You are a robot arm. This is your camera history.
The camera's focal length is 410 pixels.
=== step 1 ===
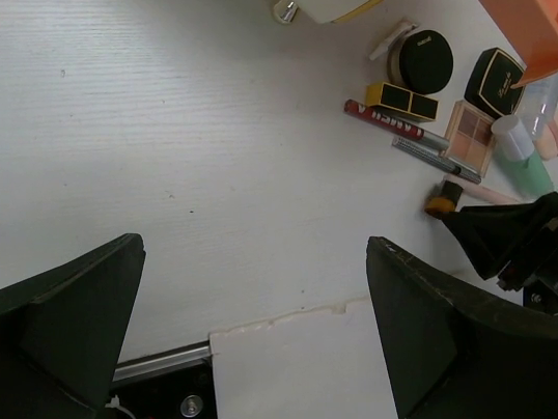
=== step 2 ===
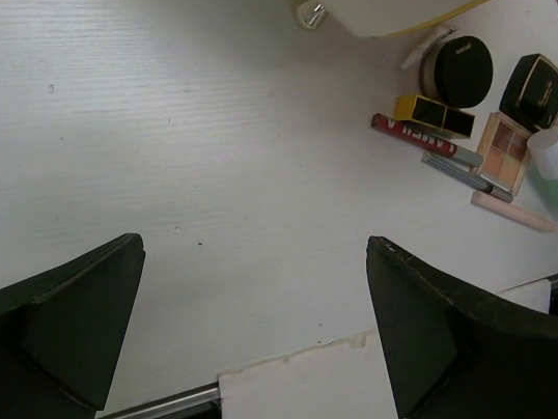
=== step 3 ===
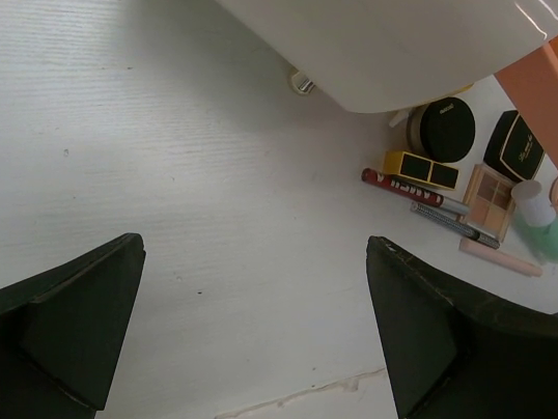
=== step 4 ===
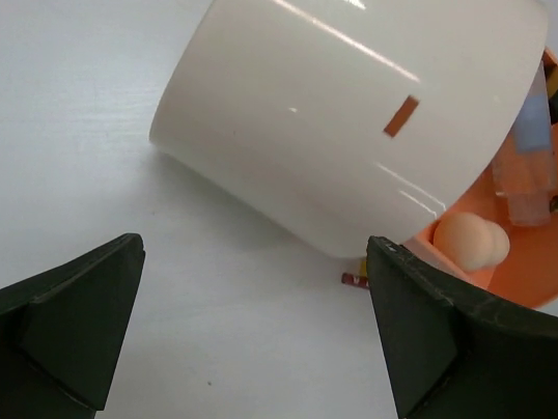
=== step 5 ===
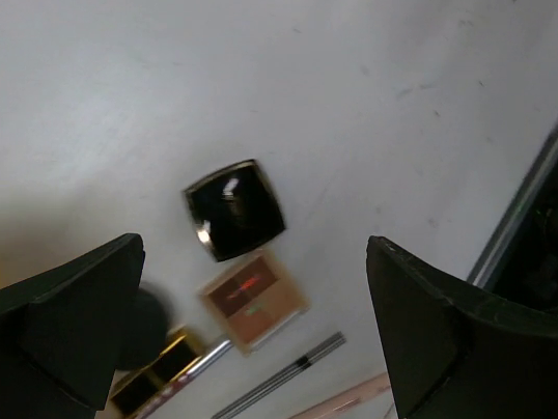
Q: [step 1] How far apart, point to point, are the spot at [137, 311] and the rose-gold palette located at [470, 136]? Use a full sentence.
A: The real-world distance between the spot at [137, 311] and the rose-gold palette located at [470, 136] is approximately 15.4 in.
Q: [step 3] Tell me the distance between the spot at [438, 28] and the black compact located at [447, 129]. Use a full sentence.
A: The distance of the spot at [438, 28] from the black compact located at [447, 129] is about 9.4 in.
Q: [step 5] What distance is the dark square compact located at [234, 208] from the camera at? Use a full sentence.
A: The estimated depth of the dark square compact located at [234, 208] from the camera is 12.2 in.
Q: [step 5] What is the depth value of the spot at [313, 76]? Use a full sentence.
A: The range from the camera to the spot at [313, 76] is 13.2 in.
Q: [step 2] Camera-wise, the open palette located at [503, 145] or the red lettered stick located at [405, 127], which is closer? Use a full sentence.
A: Of the two, the open palette located at [503, 145] and the red lettered stick located at [405, 127], the one nearest the camera is the red lettered stick.
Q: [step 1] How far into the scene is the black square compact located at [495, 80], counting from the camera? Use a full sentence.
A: From where the picture was taken, the black square compact located at [495, 80] is about 17.7 in away.
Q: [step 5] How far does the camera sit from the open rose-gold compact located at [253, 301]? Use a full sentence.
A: In camera coordinates, the open rose-gold compact located at [253, 301] has a depth of 13.0 in.
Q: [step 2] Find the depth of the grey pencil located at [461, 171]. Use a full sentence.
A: From the lens, the grey pencil located at [461, 171] is about 15.7 in away.
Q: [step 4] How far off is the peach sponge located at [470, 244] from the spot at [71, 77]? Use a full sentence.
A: From the spot at [71, 77] to the peach sponge located at [470, 244] it is 14.4 in.
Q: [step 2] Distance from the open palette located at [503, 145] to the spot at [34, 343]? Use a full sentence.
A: A straight line from the spot at [34, 343] to the open palette located at [503, 145] would be 17.6 in long.
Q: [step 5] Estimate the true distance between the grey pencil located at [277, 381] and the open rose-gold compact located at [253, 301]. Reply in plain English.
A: Straight-line distance, the grey pencil located at [277, 381] to the open rose-gold compact located at [253, 301]: 2.9 in.
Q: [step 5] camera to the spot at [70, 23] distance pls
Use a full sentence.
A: The depth at the spot at [70, 23] is 11.7 in.
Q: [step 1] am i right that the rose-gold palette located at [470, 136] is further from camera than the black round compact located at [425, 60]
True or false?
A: true
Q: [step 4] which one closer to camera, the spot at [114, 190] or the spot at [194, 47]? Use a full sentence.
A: Checking the spot at [114, 190] against the spot at [194, 47], the one with less depth is the spot at [194, 47].
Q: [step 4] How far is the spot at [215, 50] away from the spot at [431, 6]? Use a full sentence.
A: The segment joining the spot at [215, 50] and the spot at [431, 6] has a length of 4.4 in.
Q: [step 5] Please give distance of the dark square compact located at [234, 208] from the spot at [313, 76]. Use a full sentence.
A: The vector from the dark square compact located at [234, 208] to the spot at [313, 76] has a length of 5.1 in.
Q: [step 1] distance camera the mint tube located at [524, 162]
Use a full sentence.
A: The camera is separated from the mint tube located at [524, 162] by 18.3 in.
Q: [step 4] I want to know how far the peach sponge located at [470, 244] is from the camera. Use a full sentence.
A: Seen from the camera, the peach sponge located at [470, 244] lies at a depth of 10.6 in.
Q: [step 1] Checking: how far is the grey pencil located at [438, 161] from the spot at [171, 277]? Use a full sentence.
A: The direct distance between the grey pencil located at [438, 161] and the spot at [171, 277] works out to 12.0 in.
